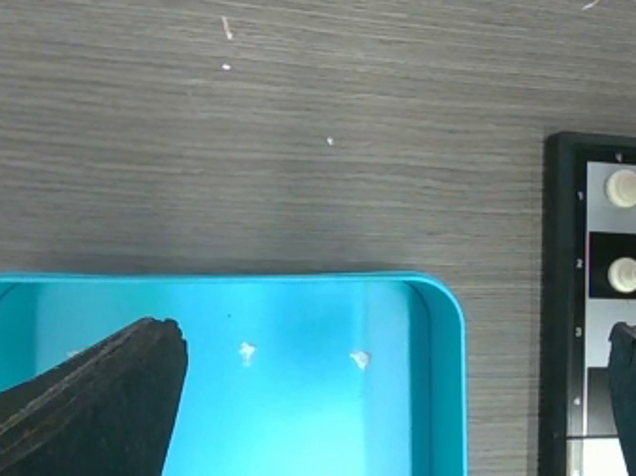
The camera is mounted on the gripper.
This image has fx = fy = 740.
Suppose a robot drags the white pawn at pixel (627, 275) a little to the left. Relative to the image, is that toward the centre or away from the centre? toward the centre
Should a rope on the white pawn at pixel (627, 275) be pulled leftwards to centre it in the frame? yes
